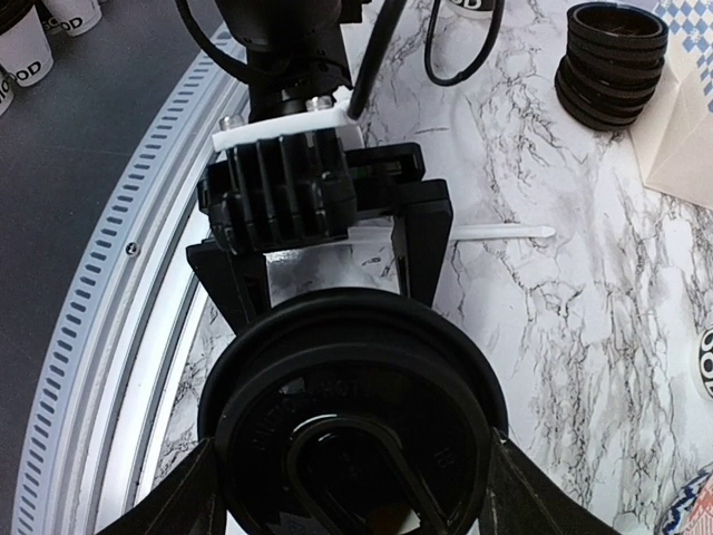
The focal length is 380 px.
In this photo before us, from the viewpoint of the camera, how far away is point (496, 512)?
79 millimetres

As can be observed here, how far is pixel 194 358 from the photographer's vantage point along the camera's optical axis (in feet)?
0.756

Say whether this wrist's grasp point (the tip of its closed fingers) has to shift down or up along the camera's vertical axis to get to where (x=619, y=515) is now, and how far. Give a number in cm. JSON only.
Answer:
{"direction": "down", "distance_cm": 12.1}

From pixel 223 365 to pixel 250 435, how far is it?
0.78 inches

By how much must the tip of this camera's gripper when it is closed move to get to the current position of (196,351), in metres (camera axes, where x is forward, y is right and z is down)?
(0.139, -0.099, 0.004)

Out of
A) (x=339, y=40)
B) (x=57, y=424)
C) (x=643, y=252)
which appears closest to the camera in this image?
(x=339, y=40)

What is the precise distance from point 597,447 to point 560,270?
0.418 ft

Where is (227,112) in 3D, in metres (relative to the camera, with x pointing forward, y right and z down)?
(0.309, -0.105, -0.135)

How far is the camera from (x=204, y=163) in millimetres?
289

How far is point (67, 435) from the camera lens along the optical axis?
0.211 m

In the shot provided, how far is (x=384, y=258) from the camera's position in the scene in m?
0.252

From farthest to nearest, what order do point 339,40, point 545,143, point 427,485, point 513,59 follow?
point 513,59
point 545,143
point 339,40
point 427,485

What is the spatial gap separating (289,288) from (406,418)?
0.563 ft

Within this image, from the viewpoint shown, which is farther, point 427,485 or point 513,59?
point 513,59

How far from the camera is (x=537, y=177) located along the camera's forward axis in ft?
0.897

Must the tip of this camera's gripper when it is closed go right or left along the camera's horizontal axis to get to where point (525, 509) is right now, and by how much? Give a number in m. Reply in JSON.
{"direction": "right", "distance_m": 0.037}

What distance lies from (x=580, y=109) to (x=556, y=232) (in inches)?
4.84

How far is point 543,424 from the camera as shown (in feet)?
0.683

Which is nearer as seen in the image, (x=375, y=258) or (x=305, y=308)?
(x=305, y=308)

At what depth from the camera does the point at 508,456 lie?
78 mm

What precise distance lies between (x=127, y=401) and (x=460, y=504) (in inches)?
9.00

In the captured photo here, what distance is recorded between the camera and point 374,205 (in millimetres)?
154

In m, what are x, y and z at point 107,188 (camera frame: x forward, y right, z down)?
(0.285, -0.208, -0.067)

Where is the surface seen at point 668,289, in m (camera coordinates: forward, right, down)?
(0.236, 0.262, 0.019)

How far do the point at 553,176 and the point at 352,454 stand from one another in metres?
0.276

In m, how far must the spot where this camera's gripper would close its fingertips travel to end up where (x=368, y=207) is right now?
0.097

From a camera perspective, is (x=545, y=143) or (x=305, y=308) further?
(x=545, y=143)
